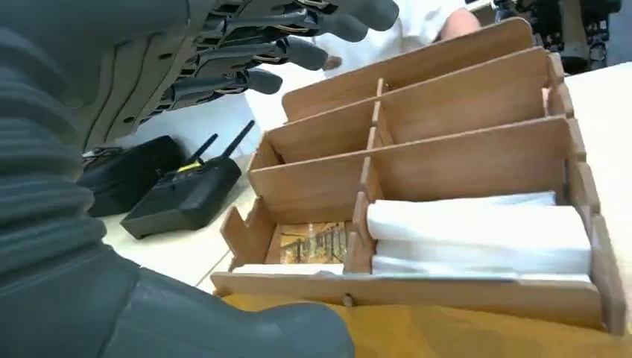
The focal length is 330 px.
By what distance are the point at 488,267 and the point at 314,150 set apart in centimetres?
15.6

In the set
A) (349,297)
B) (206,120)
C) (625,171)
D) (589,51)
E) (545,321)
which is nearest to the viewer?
(545,321)

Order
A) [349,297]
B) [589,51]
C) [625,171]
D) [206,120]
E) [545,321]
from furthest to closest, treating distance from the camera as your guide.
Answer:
1. [589,51]
2. [206,120]
3. [625,171]
4. [349,297]
5. [545,321]

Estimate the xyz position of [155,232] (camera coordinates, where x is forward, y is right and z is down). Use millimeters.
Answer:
(491, -244, 79)

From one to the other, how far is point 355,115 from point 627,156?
0.228 meters

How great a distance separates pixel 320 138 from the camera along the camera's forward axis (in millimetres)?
254

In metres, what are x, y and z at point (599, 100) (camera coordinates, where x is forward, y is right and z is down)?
(0.357, 0.316, -0.089)

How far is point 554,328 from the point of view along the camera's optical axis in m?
0.116

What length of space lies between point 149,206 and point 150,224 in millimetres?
32

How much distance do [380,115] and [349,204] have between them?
63 mm

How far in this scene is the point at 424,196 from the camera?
0.639 feet

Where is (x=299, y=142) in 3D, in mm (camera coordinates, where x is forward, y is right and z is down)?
(262, -13, -31)

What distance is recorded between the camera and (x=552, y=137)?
0.501 feet

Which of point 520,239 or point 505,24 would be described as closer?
point 520,239

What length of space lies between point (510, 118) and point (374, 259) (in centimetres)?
12.5

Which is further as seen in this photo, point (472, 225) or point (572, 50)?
point (572, 50)

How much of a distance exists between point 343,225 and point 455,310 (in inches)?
4.19

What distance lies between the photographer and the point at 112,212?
2.353ft

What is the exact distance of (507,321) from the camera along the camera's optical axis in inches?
4.89

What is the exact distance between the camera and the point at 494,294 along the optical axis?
121 millimetres

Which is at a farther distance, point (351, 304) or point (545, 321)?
point (351, 304)

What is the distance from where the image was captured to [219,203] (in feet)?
1.566

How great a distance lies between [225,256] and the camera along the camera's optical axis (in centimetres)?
35.3
